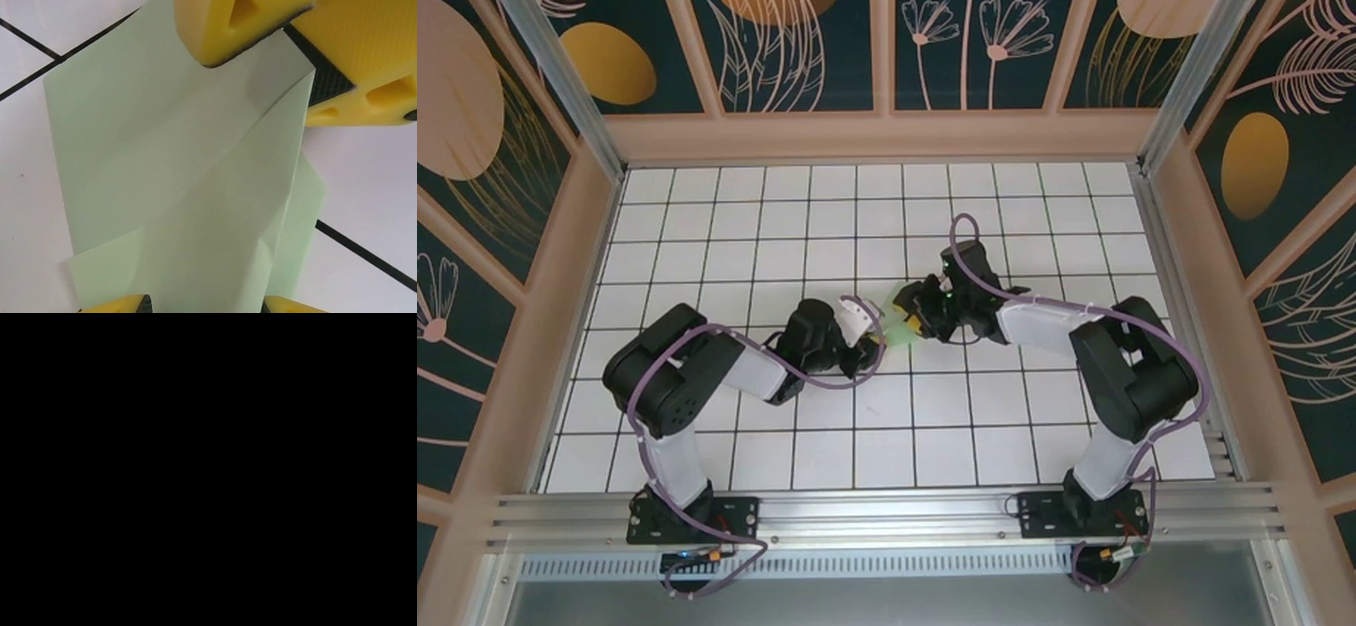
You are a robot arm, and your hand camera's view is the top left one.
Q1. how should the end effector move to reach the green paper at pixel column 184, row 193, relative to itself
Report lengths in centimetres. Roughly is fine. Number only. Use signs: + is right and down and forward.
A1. [-1, -1, +5]

